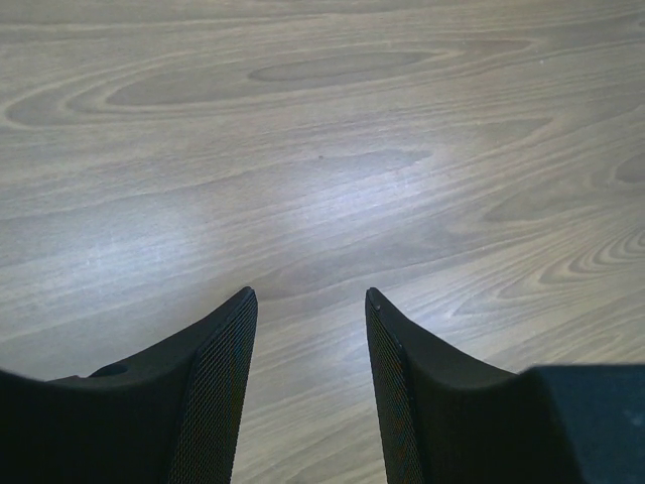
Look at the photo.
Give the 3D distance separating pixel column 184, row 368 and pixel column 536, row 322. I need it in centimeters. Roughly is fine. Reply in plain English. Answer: Best guess: 34cm.
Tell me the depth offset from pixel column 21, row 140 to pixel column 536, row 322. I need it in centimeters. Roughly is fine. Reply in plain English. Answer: About 10cm further away.
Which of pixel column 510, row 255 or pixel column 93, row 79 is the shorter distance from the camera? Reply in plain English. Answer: That's pixel column 93, row 79.
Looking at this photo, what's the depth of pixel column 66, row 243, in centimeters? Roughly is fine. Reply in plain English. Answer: Roughly 24cm from the viewpoint.
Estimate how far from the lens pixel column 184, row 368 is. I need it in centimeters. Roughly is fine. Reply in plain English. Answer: It's 8cm away.
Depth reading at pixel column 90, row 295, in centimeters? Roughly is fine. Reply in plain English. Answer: About 24cm.
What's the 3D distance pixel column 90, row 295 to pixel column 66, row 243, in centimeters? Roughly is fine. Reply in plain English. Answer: They're about 4cm apart.
